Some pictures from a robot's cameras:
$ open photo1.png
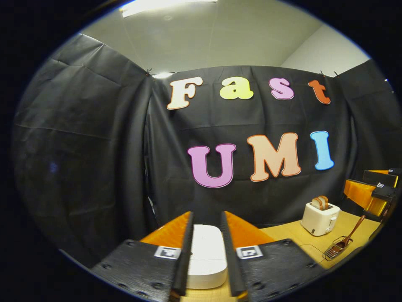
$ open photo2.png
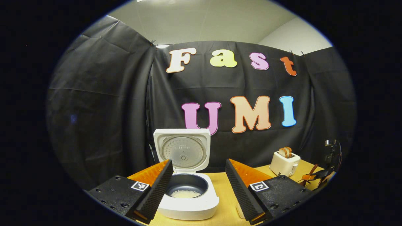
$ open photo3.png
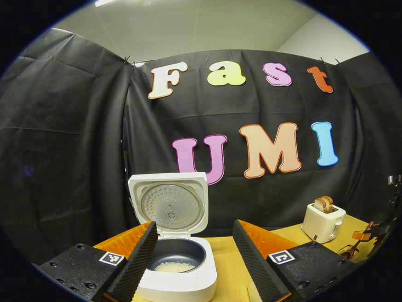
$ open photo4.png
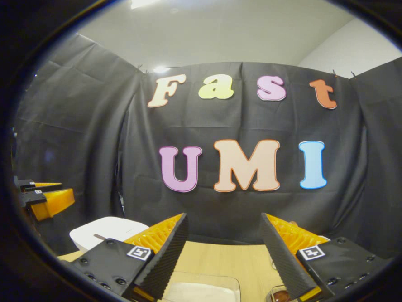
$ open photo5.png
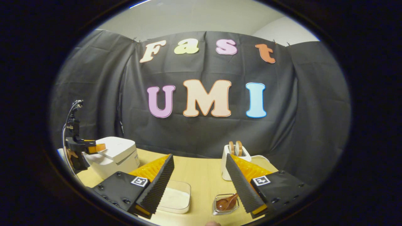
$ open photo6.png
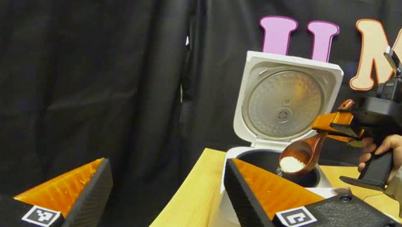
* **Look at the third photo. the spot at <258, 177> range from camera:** 0.696 m
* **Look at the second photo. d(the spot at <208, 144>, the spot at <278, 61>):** 1.093 m
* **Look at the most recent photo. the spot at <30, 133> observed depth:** 0.355 m
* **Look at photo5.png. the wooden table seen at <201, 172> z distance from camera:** 0.494 m
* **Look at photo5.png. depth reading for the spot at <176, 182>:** 0.395 m
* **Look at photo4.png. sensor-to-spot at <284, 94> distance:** 0.800 m
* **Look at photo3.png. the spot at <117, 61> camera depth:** 0.750 m
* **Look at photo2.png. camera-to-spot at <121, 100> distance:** 0.524 m
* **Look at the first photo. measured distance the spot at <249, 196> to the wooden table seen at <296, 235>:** 0.390 m
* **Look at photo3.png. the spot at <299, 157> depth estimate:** 0.662 m
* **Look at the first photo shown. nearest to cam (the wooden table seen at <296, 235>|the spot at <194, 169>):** the wooden table seen at <296, 235>
